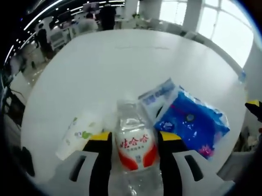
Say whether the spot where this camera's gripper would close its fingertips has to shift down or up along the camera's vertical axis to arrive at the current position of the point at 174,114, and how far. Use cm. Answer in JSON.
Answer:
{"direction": "up", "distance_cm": 2.2}

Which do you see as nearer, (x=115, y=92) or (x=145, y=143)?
(x=145, y=143)

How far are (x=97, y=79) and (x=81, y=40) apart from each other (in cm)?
59.6

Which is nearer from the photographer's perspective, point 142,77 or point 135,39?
point 142,77

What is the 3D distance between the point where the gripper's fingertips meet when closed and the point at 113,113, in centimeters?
6.0

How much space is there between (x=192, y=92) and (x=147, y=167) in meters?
0.24

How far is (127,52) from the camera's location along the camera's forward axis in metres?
0.33

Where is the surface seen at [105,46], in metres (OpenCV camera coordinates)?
(-0.148, -0.252, 0.377)

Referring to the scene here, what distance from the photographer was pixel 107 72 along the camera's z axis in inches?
9.56

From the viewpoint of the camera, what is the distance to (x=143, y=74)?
0.25 m

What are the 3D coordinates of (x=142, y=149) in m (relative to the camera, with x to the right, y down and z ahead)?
(0.009, 0.057, 0.080)

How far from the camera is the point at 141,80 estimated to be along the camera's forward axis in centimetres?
23.1

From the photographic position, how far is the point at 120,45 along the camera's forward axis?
38.2 cm

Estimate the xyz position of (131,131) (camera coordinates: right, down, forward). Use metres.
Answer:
(-0.003, 0.040, 0.092)

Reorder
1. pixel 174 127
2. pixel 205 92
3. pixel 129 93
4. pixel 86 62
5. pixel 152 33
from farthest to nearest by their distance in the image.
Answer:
pixel 152 33 → pixel 86 62 → pixel 205 92 → pixel 129 93 → pixel 174 127

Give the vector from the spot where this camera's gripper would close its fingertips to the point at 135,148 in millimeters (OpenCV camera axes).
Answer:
(3, 5, -45)

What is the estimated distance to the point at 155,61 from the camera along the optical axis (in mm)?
302

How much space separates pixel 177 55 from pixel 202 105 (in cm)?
36.6

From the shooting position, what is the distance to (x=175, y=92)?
12.1cm

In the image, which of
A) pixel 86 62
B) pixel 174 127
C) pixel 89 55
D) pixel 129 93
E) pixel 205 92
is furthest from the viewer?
pixel 89 55

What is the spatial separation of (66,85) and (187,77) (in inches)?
15.87

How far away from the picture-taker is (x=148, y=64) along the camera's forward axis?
28.5 cm

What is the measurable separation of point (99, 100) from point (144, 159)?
0.15 metres

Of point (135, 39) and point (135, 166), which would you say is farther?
point (135, 39)

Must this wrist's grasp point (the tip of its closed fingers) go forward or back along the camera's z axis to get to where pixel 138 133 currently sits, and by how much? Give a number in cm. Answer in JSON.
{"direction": "back", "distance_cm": 3.5}

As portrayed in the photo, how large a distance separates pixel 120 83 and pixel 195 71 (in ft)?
1.02

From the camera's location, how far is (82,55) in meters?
0.32
